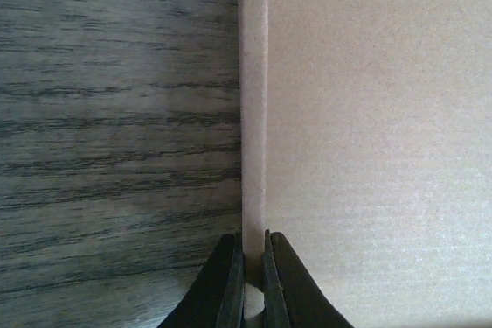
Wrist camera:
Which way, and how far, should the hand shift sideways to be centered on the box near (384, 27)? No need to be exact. 4cm right
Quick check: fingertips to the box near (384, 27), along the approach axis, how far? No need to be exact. 5cm
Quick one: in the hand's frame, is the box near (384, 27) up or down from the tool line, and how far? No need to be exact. 5cm up
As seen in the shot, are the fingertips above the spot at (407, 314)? yes
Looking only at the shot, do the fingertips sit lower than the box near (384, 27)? yes
